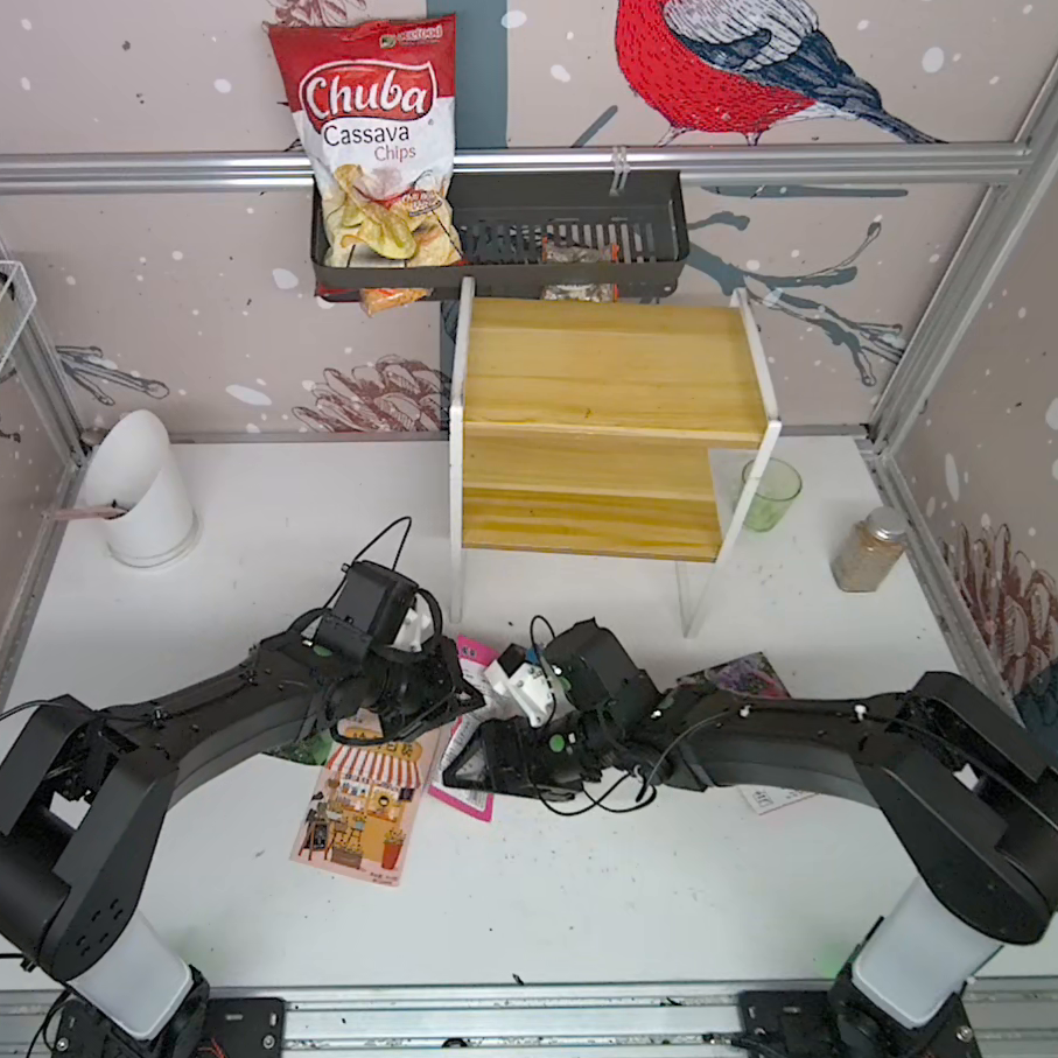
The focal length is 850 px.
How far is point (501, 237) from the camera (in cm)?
108.3
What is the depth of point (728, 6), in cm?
85.9
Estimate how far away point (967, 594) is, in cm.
109.9
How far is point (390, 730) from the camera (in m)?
0.817
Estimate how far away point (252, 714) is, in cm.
57.4
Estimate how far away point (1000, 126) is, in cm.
94.4
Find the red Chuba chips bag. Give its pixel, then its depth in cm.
(372, 100), 83.0 cm
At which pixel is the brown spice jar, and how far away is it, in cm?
(870, 551), 99.9 cm
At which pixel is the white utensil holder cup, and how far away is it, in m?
(130, 462), 1.060 m
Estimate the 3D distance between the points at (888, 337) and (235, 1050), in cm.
117.5
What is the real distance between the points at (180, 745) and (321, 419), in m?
0.805
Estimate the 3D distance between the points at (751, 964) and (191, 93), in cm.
105.0
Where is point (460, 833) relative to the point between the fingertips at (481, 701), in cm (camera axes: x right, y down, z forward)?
-2.2, 13.3, -0.7
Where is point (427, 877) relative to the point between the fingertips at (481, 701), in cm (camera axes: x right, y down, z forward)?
-5.5, 16.7, -3.3
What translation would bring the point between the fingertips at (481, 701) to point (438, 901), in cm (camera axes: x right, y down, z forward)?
-4.5, 18.4, -4.7
